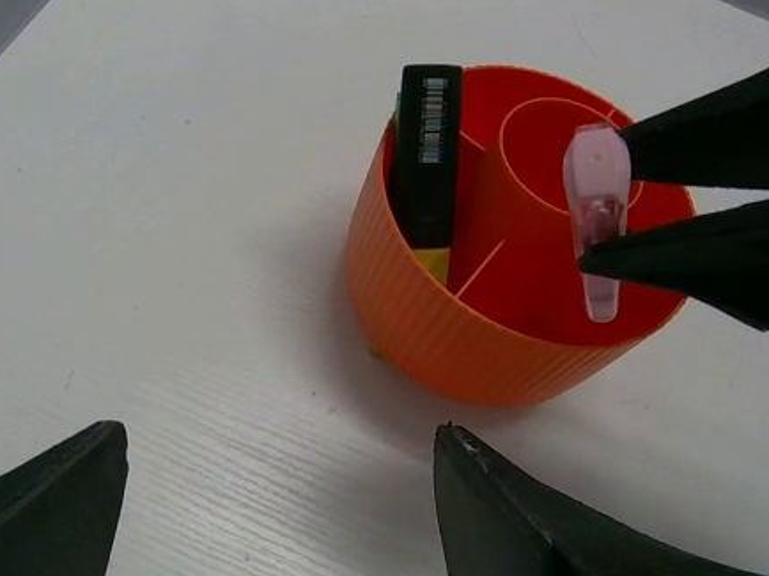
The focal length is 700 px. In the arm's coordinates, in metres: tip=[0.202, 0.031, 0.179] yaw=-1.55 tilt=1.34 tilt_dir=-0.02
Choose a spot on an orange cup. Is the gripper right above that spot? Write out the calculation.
Orange cup: pixel (458, 326)
Where the gripper would land: (211, 569)
Gap right in the image ~ 0.087 m
Gap up in the image ~ 0.085 m
Image right, in the arm's axes = (cos(yaw), sin(yaw)) = (cos(-1.55), sin(-1.55)) = (0.021, -1.000)
Image up, in the arm's axes = (-sin(yaw), cos(yaw)) = (1.000, 0.021)
Move = gap right * image right + gap up * image up = 0.087 * (0.021, -1.000) + 0.085 * (1.000, 0.021) = (0.087, -0.085) m
New position = tip + move = (0.202, 0.031) + (0.087, -0.085) = (0.289, -0.054) m
Length of the move = sqrt(0.087**2 + (-0.085)**2) = 0.122 m
Lined up (within 0.02 m)? 0.122 >= 0.02, so no
